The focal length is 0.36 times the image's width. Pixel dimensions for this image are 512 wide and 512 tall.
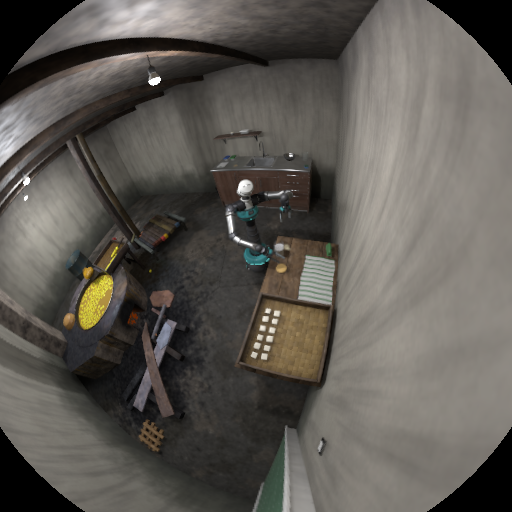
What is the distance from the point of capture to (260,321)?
4.781 ft

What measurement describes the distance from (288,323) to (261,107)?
3262mm

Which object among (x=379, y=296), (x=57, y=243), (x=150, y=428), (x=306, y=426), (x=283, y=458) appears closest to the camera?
(x=379, y=296)

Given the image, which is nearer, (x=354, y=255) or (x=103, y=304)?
(x=354, y=255)

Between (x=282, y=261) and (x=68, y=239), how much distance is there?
5255mm

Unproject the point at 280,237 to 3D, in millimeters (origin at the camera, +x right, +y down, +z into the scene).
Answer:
(270, -204, 2025)

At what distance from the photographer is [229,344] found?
82.12 inches

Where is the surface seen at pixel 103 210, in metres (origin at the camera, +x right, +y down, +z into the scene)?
(-4.400, -1.313, 3.971)

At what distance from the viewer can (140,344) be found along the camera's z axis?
7.088ft

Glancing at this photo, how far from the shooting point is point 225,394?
1.692 m

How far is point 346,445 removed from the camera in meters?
0.338

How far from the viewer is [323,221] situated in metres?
3.168

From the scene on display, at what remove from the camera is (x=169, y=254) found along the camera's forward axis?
3.213 meters

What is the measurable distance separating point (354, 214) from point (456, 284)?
45.70 inches

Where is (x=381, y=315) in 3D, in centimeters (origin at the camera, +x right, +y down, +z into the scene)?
(43.5, 20.6, 51.8)

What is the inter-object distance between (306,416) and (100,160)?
669.7 cm

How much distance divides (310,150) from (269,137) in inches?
30.75

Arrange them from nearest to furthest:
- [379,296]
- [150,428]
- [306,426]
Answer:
[379,296] < [306,426] < [150,428]

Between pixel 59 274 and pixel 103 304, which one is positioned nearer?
pixel 103 304

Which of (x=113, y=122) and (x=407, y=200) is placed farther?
(x=113, y=122)

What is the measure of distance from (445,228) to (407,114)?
15.90 inches

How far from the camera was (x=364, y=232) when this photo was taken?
0.916 metres

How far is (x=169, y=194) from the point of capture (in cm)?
477.7
